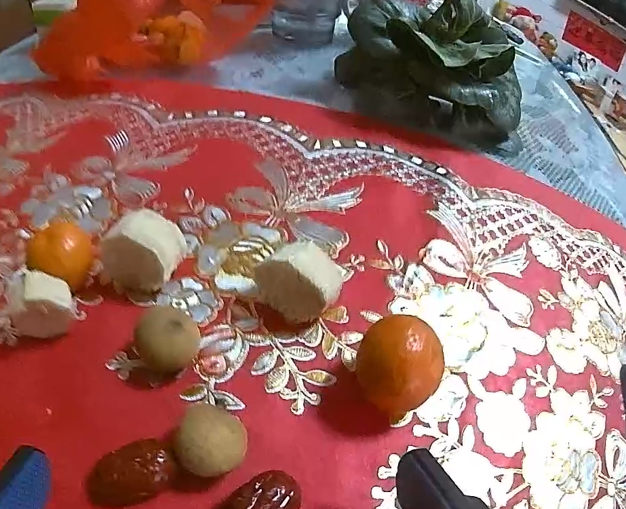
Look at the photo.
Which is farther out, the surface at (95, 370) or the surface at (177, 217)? surface at (177, 217)
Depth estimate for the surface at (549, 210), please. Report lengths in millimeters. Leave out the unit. 275
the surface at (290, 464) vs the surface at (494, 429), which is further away surface at (494, 429)
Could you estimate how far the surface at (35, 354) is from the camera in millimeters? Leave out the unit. 144
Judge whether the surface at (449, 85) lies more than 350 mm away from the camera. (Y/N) N
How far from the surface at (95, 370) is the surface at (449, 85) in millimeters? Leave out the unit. 289
